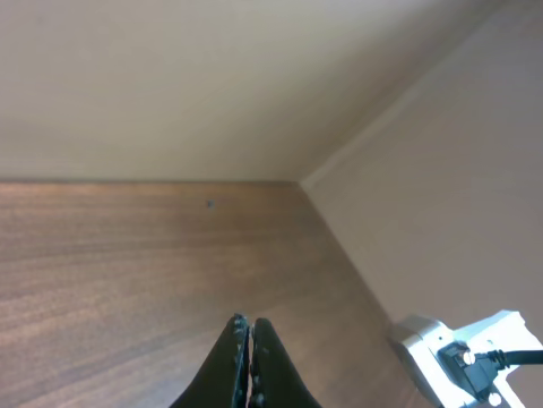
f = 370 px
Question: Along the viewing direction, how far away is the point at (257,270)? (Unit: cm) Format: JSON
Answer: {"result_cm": 60.5}

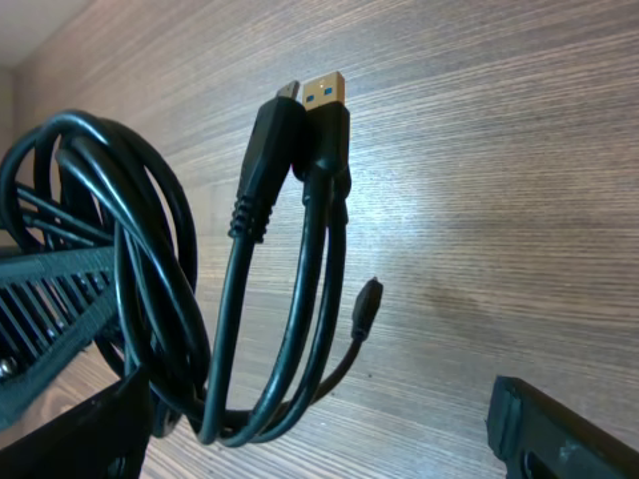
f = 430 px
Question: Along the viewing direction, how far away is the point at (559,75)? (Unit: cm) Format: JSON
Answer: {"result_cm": 23.4}

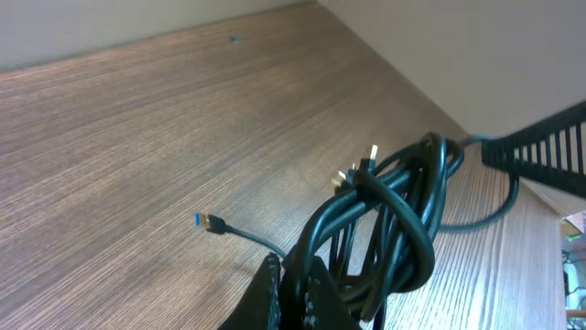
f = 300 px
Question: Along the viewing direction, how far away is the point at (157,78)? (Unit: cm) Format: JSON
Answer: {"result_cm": 40.5}

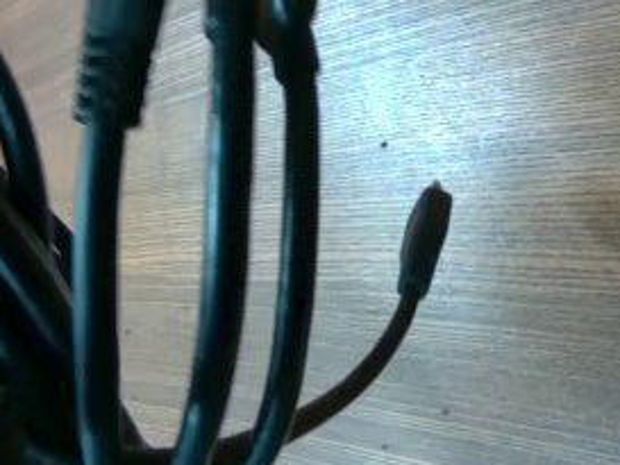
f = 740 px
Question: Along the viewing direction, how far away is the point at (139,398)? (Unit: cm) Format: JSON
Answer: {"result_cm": 48.5}

